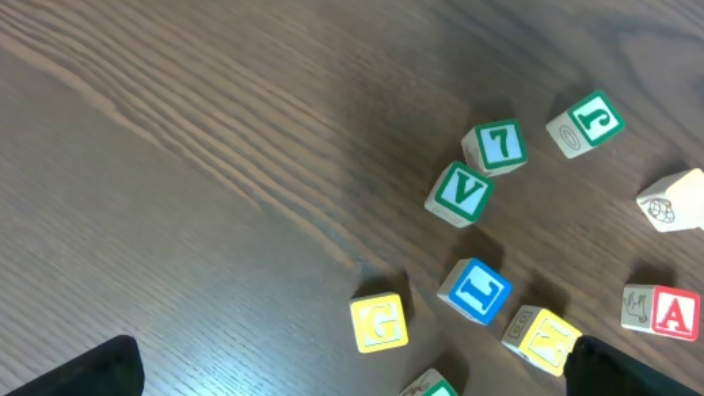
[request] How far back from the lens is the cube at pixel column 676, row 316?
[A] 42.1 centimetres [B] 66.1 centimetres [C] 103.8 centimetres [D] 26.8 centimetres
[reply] D
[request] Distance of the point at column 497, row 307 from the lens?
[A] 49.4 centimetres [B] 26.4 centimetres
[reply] B
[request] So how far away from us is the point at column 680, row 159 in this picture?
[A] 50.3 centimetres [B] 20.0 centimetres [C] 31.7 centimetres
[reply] C
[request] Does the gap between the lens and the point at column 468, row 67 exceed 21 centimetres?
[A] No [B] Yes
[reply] B
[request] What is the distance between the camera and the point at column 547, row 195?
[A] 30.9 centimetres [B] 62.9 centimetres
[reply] A
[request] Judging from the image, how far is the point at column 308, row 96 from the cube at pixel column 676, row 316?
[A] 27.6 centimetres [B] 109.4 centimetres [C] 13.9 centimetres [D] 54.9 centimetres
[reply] A
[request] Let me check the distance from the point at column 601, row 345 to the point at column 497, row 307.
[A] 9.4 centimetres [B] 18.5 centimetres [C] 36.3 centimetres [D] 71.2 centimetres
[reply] B
